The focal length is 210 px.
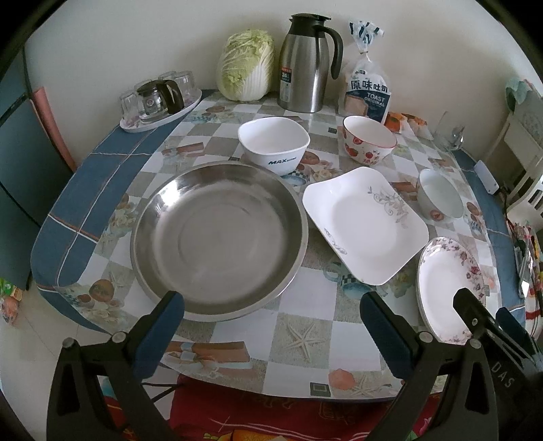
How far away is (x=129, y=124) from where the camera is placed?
17.72 inches

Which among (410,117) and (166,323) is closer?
(166,323)

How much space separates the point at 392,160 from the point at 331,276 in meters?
0.32

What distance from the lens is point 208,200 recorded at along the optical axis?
0.31m

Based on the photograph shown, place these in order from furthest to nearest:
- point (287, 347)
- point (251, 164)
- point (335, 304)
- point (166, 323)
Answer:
1. point (251, 164)
2. point (335, 304)
3. point (287, 347)
4. point (166, 323)

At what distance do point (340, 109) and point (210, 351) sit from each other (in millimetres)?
597

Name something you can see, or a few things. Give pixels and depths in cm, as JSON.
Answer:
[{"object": "silver steel basin", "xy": [219, 237], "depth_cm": 27.9}]

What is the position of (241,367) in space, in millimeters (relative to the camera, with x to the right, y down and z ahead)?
(-32, 147, 193)

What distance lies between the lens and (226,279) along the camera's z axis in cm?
24.9

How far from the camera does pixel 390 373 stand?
182 mm

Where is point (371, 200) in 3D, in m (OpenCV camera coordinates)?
(0.167, -0.054, 0.313)

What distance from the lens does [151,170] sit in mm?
350

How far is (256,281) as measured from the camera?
249mm

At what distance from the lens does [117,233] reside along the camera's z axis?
0.28 metres

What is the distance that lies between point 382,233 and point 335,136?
0.26 meters

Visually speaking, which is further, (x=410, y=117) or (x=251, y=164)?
(x=410, y=117)

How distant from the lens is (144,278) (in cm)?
21.5

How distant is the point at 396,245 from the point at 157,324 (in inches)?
12.10
